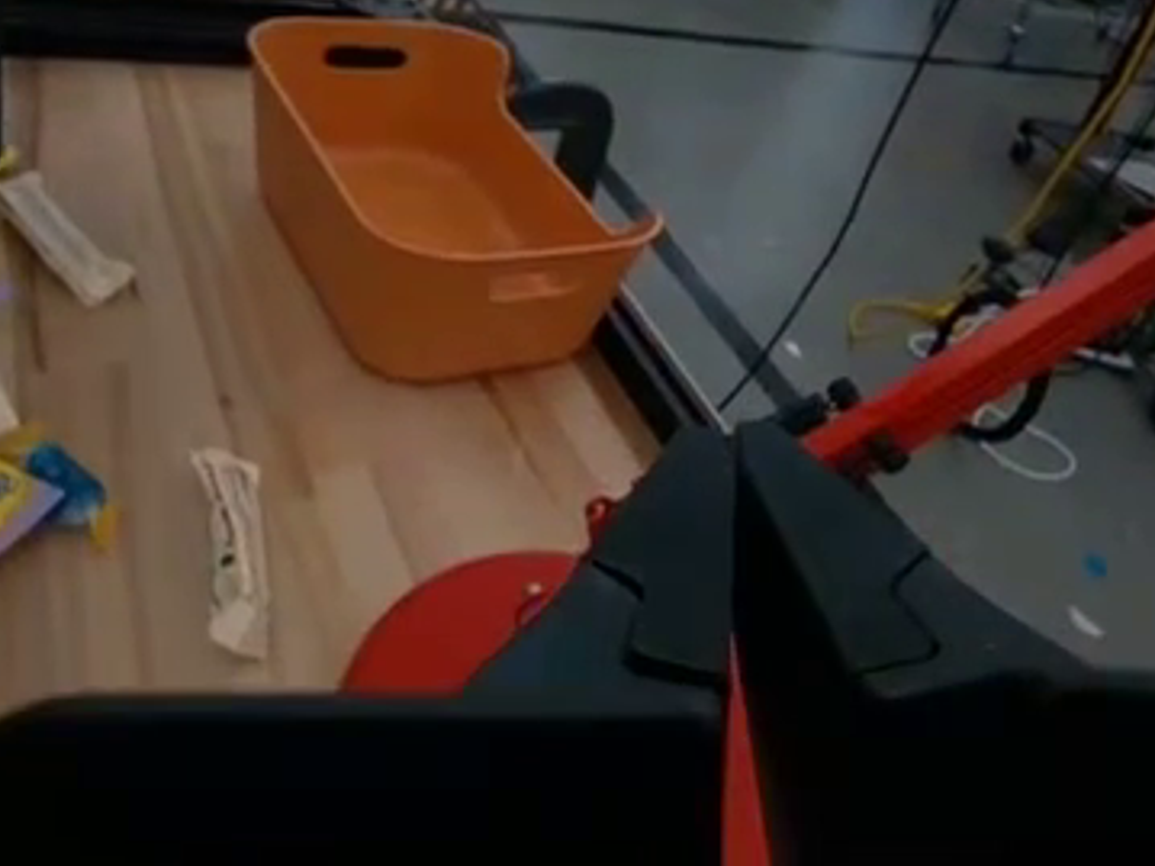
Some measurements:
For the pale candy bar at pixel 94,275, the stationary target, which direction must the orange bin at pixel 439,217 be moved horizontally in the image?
Left.

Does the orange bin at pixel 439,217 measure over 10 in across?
No.

